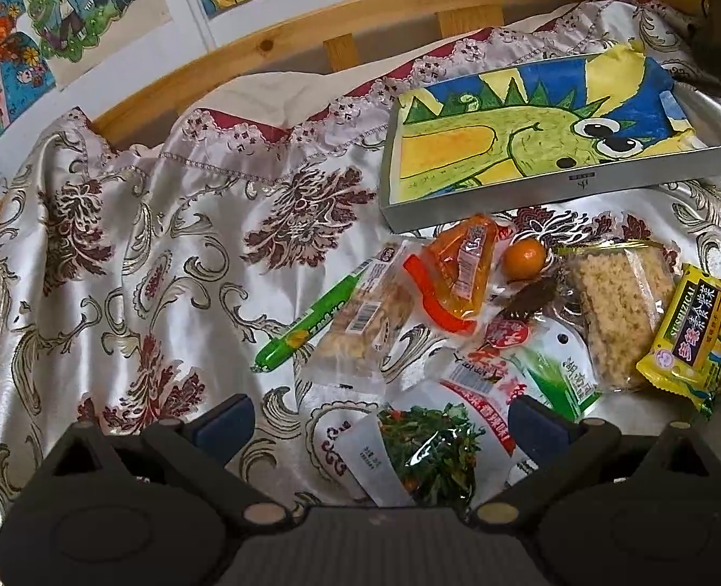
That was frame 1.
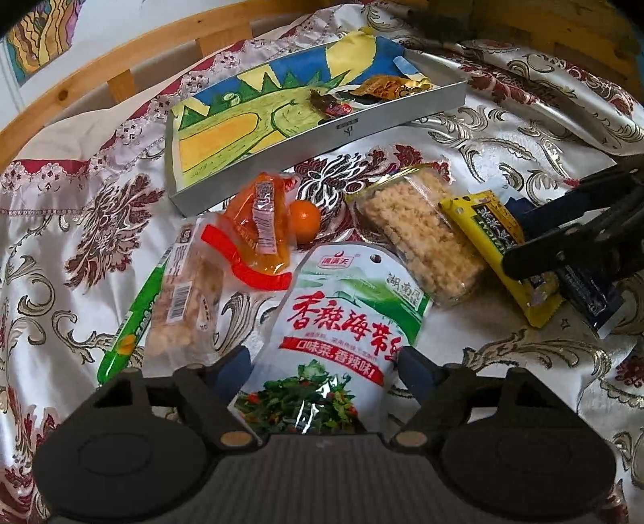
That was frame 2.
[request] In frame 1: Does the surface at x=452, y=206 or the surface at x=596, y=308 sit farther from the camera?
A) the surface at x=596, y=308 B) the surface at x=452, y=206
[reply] B) the surface at x=452, y=206
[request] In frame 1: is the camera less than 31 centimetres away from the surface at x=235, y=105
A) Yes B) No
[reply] B) No
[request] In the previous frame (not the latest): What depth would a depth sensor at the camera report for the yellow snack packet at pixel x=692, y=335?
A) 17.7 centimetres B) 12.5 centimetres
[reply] A) 17.7 centimetres
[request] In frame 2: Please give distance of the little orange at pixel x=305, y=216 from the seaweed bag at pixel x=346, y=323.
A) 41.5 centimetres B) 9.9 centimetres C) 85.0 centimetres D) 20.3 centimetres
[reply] B) 9.9 centimetres
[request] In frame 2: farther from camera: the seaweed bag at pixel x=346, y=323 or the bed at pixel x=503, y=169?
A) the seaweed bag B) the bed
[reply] B) the bed
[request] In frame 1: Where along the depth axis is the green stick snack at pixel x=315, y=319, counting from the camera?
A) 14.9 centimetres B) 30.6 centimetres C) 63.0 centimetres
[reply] B) 30.6 centimetres
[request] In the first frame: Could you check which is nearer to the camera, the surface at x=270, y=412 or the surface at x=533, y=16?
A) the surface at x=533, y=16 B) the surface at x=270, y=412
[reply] B) the surface at x=270, y=412
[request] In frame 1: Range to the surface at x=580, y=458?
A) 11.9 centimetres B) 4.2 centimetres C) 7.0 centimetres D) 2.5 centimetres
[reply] C) 7.0 centimetres
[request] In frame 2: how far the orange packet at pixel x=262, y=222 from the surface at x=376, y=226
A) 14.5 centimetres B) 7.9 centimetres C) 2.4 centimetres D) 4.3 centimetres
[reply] B) 7.9 centimetres
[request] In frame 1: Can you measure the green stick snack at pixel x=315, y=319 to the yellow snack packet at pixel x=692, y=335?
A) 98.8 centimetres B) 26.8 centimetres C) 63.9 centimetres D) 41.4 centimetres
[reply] B) 26.8 centimetres
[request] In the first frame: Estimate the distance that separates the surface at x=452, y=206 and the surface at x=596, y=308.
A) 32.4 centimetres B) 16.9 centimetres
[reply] B) 16.9 centimetres
